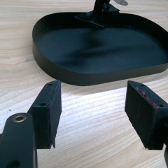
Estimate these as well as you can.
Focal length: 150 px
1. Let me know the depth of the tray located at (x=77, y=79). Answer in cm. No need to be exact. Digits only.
22
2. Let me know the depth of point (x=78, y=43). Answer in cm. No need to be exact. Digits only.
29
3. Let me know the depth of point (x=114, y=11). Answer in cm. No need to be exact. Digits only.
27
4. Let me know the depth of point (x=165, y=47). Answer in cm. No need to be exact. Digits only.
35
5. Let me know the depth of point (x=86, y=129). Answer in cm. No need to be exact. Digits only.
19
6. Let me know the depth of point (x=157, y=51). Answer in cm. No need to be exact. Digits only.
34
